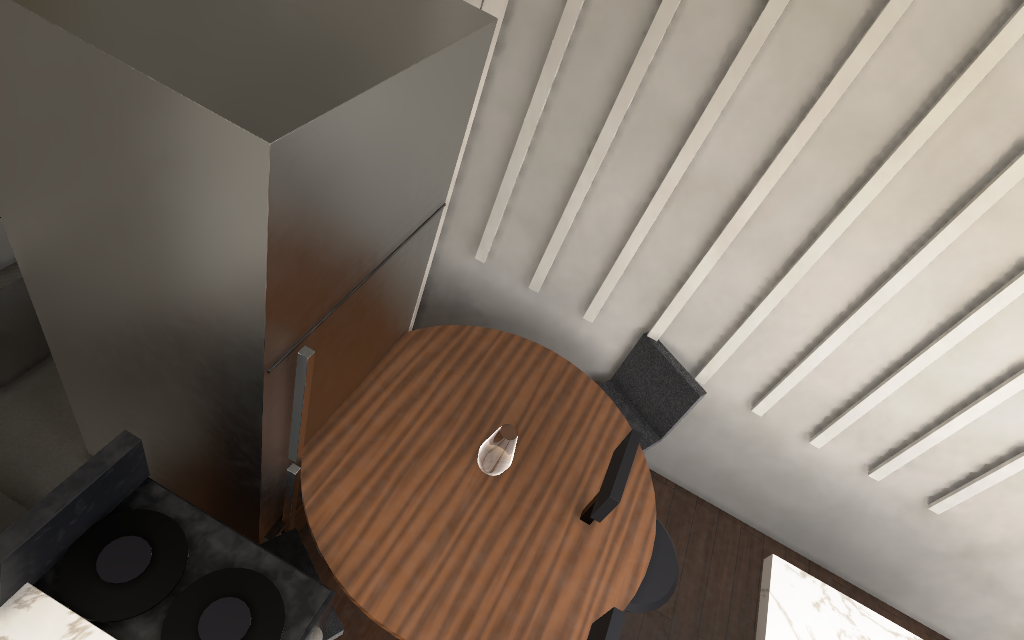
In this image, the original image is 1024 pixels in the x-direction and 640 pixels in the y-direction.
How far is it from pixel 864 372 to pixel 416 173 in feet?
6.309

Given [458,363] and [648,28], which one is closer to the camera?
[648,28]

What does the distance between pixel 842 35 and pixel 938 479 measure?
6.184ft

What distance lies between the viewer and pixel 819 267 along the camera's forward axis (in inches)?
86.33

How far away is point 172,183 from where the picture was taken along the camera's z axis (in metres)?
1.059

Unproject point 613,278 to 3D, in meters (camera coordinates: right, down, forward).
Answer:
(0.423, -0.173, 2.503)

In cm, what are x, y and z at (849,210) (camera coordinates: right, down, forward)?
(111.2, -36.1, 197.8)

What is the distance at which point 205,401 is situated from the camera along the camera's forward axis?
4.981 ft

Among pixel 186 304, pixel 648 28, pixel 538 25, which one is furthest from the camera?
pixel 538 25

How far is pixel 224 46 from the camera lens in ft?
3.448

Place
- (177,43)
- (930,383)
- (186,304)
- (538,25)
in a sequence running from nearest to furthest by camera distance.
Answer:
(177,43) → (186,304) → (538,25) → (930,383)

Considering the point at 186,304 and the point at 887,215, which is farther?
the point at 887,215

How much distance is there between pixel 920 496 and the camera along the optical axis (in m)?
2.618

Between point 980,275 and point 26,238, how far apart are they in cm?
274.5

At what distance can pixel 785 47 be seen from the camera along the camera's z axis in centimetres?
183.0

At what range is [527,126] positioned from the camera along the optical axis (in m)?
2.252

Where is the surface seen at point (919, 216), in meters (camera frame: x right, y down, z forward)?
(1.332, -0.338, 1.961)

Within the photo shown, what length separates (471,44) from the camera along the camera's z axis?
1.451 meters

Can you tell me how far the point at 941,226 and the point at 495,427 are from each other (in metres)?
1.627

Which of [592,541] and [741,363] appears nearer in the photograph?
[592,541]

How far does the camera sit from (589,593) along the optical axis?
186.4cm

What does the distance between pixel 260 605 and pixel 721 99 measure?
6.401 feet

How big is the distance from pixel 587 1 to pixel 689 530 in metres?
2.442
